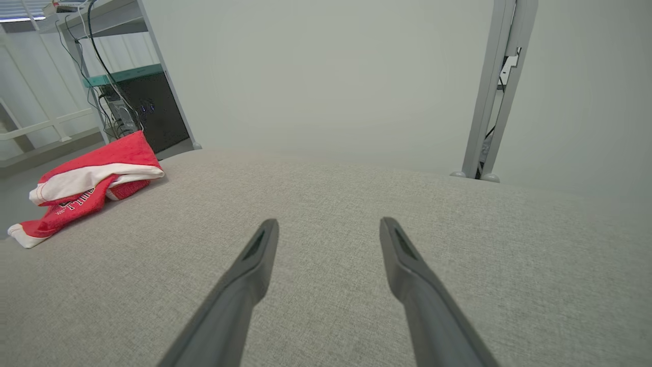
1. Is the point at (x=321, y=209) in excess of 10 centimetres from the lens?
Yes.
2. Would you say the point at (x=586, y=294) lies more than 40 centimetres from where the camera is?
No.
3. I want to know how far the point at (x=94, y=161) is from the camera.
About 36.4 centimetres.
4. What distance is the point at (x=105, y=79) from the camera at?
About 116.7 centimetres.
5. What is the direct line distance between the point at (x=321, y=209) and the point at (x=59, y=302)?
About 26.5 centimetres.
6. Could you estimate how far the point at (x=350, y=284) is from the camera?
About 19.8 centimetres.
